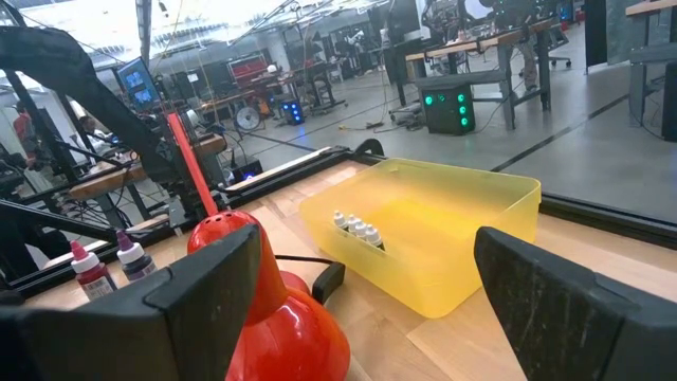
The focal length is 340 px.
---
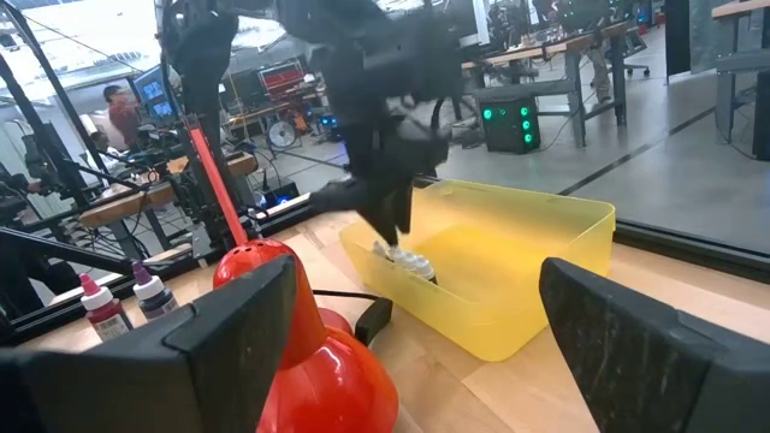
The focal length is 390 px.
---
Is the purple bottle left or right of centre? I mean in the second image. left
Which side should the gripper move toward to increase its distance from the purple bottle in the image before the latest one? right
